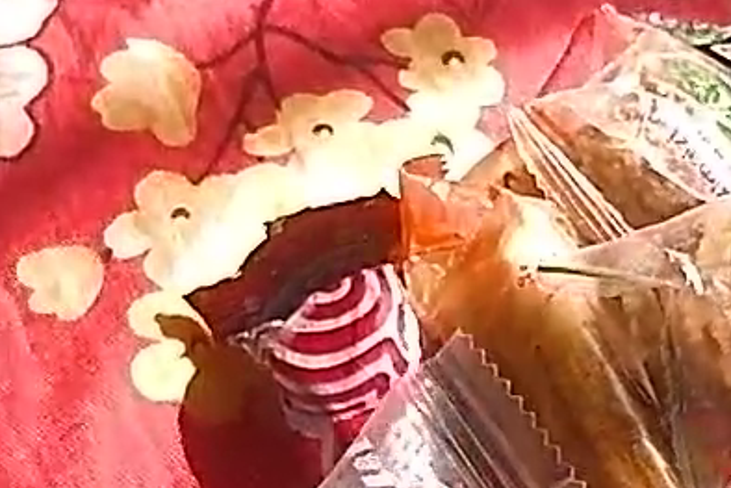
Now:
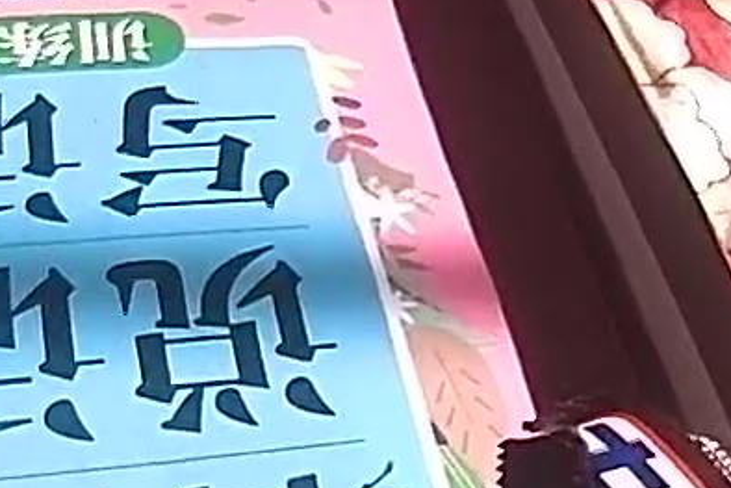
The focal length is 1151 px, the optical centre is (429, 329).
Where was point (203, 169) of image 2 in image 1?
out of view
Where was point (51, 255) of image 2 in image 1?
out of view
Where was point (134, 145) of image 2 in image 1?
out of view
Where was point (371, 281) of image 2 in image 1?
out of view
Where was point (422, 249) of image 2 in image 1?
out of view
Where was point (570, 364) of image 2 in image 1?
out of view
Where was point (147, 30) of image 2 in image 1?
out of view
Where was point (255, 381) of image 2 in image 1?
out of view
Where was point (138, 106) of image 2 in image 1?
out of view
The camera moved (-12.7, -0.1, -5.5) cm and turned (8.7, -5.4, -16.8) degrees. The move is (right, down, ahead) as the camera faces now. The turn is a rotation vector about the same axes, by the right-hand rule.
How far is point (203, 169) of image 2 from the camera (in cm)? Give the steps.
Same point in image 1: out of view, so can't triangulate
Estimated depth ≈ 23.8 cm
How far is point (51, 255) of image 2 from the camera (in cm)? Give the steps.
Same point in image 1: out of view, so can't triangulate
Estimated depth ≈ 21.6 cm
